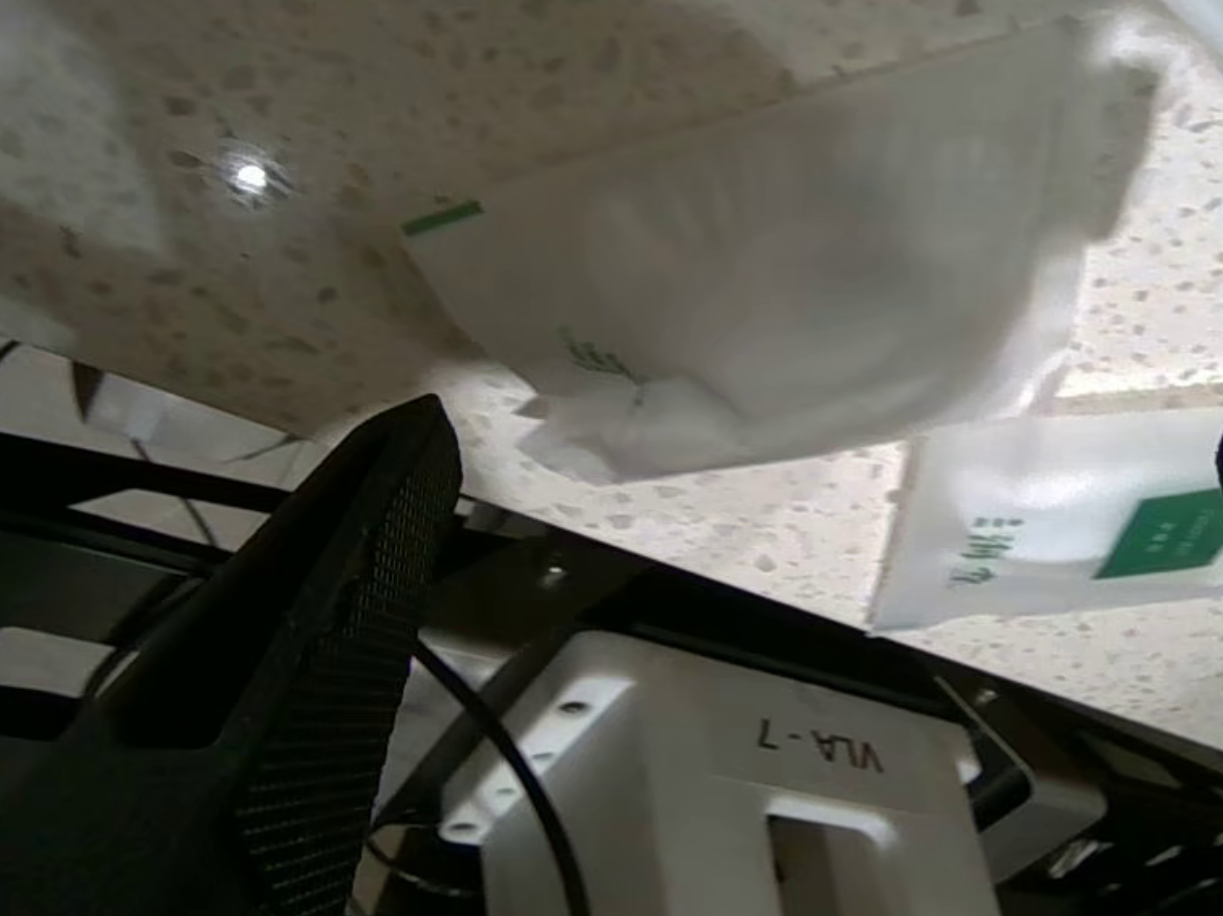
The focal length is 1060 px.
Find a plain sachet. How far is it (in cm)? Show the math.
Position in the image: (788, 289)
Edge pixels: (495, 360), (1126, 189)
Size in the image = sqrt((1126 - 495)^2 + (360 - 189)^2) = 654 px
Real size ≈ 9.8 cm
Depth = focal length * real size / size in the image = 1060 * 9.8 / 654 = 15.9 cm
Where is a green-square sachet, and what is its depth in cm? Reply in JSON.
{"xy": [1128, 534], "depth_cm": 21.1}
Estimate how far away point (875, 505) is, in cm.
21.0
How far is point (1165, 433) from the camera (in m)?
0.196
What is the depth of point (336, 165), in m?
0.140
